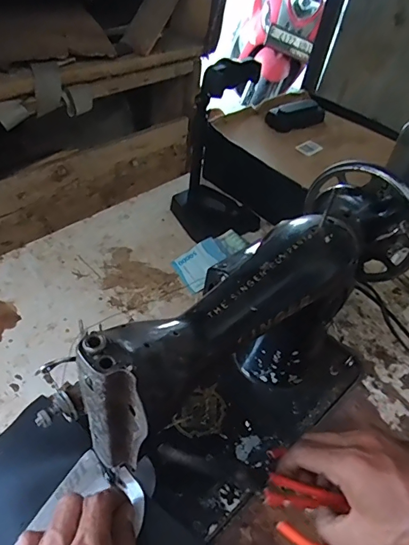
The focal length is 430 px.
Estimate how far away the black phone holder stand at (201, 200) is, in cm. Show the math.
Endpoints: (216, 63), (216, 237)
Real span ≈ 24.4 cm
Span in pixels = 237 - 63 = 174 px
Distance = focal length × real span / span in pixels = 430 × 24.4 / 174 = 60.3 cm
